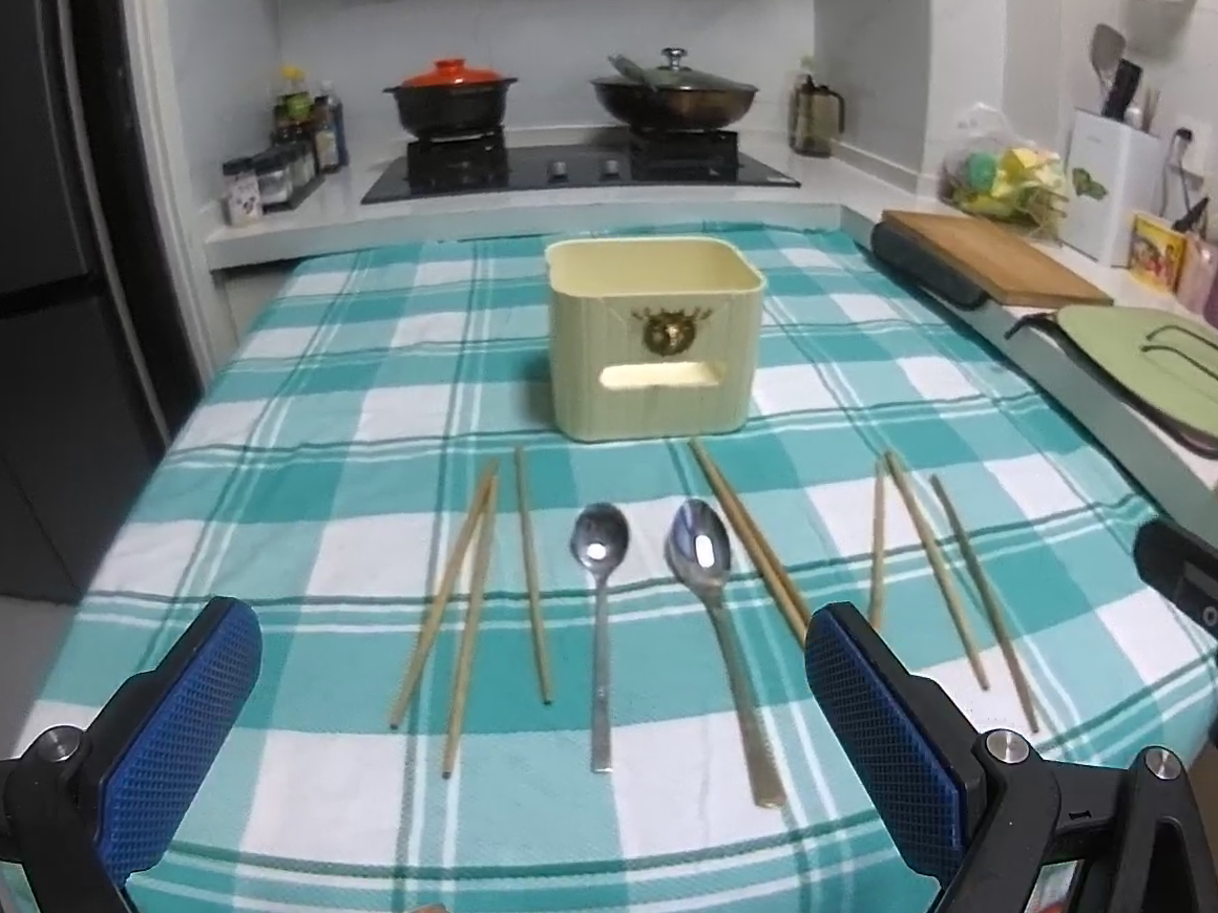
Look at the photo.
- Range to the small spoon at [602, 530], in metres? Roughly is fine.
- About 0.40 m
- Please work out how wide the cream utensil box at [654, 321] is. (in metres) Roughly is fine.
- About 0.16 m
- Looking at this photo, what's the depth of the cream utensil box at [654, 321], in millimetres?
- About 451 mm
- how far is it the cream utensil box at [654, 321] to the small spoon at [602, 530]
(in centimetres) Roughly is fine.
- About 15 cm
